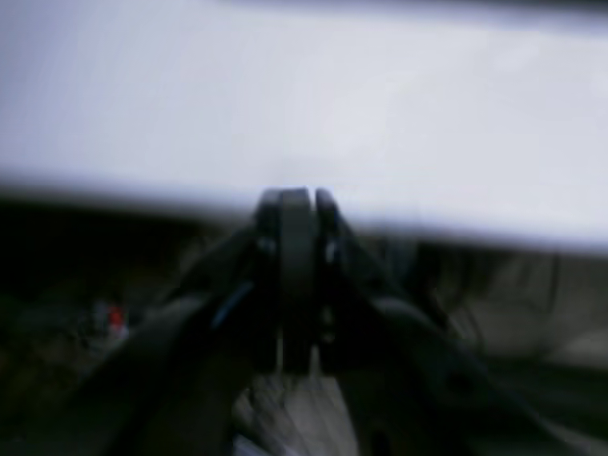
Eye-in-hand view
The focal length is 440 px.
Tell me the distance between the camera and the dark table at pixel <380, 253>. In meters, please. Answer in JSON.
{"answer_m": null}
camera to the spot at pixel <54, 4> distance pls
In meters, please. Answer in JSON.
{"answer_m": 0.172}
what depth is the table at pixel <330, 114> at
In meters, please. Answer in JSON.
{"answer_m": 0.175}
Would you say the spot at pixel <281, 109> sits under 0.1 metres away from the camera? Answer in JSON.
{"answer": false}
